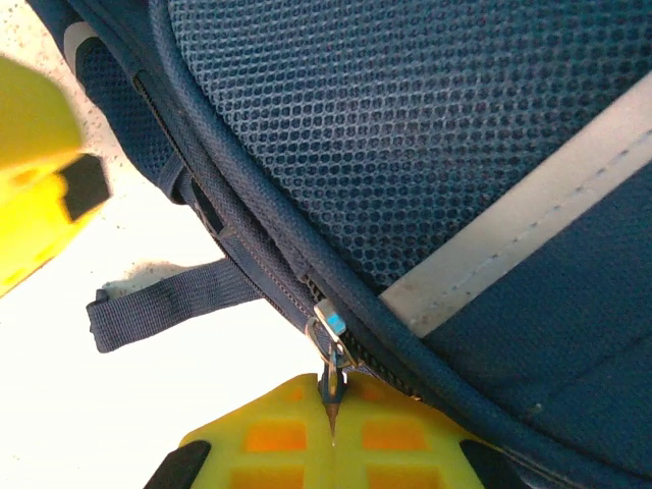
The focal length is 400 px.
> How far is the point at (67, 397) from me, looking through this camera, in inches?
8.8 in
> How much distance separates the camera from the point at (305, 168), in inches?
3.5 in
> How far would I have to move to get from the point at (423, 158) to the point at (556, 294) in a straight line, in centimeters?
3.7 cm
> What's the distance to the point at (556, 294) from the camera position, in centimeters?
7.5 cm
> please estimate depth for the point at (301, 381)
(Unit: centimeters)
8.8 cm
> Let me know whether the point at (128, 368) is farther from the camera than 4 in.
yes
